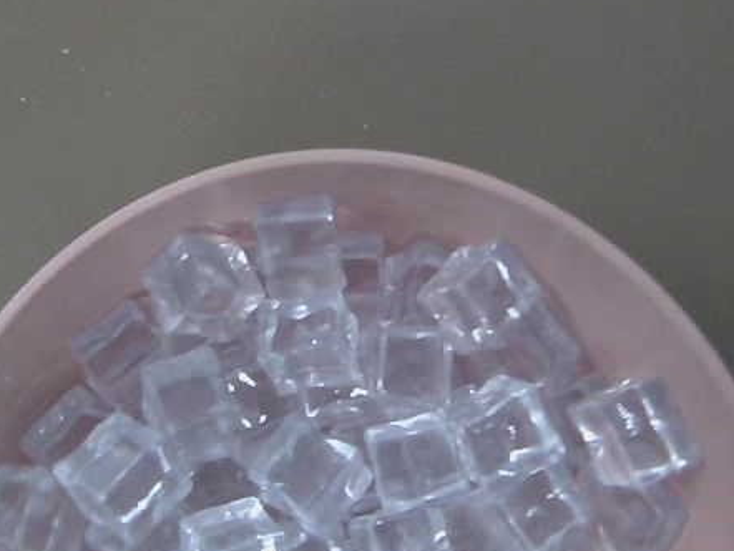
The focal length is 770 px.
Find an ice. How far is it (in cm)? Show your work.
Pixel: (631, 424)
Edges: (614, 387), (657, 481)
Apparent size = sqrt((657 - 614)^2 + (481 - 387)^2) = 103 px
Real size ≈ 2.7 cm
Distance from the camera = focal length * real size / apparent size = 770 * 2.7 / 103 = 20.2 cm
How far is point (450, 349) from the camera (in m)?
0.224
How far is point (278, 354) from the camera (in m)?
0.218
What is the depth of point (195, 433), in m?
0.211
